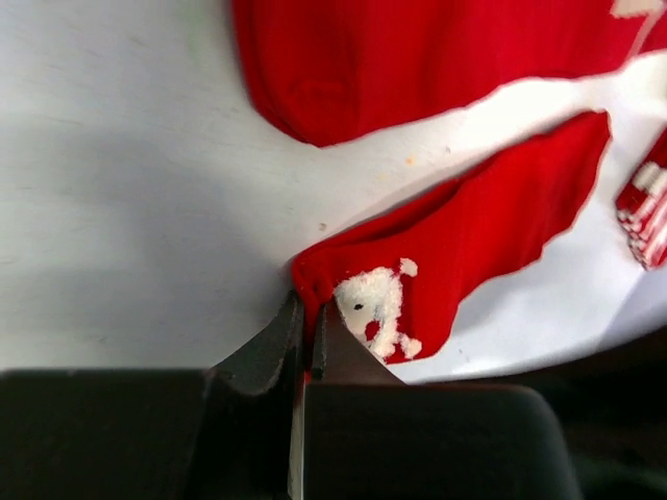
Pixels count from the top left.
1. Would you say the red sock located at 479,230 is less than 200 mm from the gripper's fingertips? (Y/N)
Y.
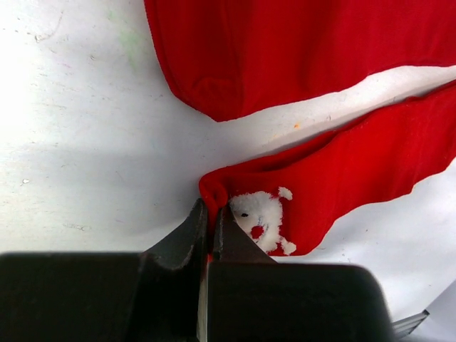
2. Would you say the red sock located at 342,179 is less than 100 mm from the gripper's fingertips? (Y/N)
Y.
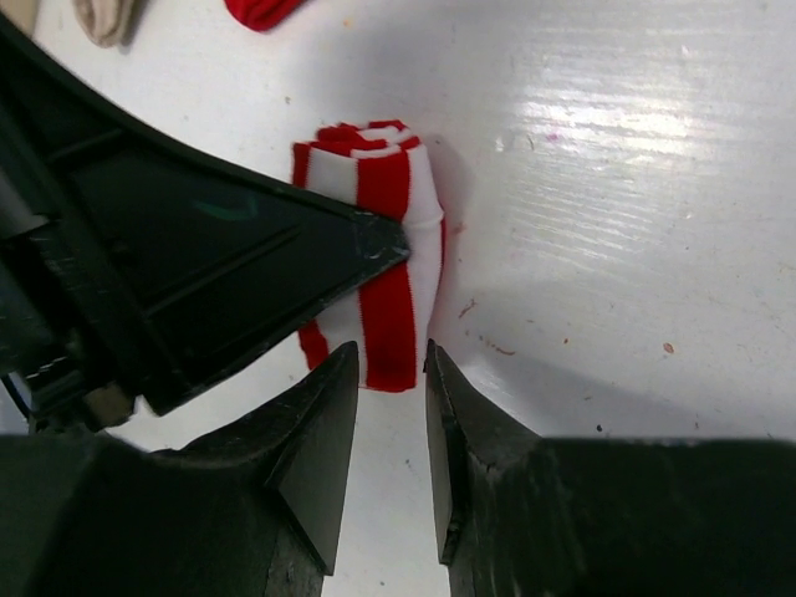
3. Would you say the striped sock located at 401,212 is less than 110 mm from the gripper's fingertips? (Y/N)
Y.
